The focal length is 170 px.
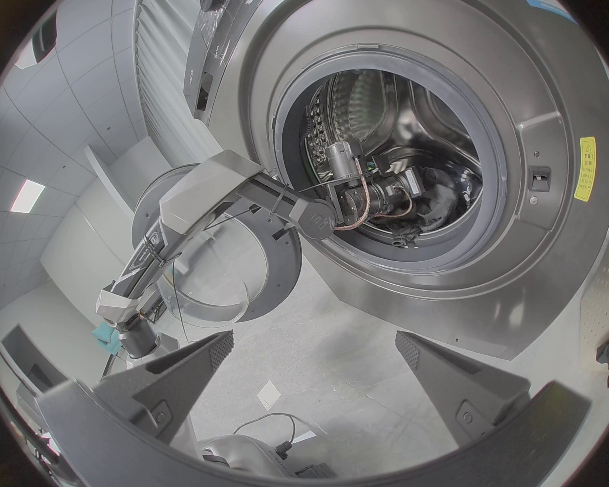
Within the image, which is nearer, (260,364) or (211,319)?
(211,319)

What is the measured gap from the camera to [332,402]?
39.4 cm

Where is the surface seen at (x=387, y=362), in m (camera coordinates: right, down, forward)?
(0.238, 0.344, 0.405)

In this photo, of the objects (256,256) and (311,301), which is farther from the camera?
(311,301)

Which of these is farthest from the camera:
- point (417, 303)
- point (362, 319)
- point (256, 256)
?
point (362, 319)

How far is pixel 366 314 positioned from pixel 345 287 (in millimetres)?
163

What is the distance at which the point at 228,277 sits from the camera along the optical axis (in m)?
0.418

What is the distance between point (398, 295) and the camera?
333 millimetres

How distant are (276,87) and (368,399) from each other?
686mm

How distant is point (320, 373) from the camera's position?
0.488 metres

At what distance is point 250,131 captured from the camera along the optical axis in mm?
271

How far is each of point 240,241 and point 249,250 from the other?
0.028 meters

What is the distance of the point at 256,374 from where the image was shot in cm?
60.4

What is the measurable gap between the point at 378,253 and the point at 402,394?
38.9 centimetres

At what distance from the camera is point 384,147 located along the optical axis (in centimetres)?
40.4

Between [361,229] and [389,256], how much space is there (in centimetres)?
9.3

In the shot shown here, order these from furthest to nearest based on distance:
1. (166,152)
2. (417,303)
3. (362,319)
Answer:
(166,152), (362,319), (417,303)

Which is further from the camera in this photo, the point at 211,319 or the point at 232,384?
the point at 232,384

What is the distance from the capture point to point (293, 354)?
1.959 feet

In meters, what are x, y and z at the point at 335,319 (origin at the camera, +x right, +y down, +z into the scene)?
(0.117, 0.292, 0.623)

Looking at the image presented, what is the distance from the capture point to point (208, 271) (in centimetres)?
40.2

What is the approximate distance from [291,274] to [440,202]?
0.358 m

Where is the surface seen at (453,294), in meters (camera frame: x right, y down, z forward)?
(0.242, 0.084, 0.220)
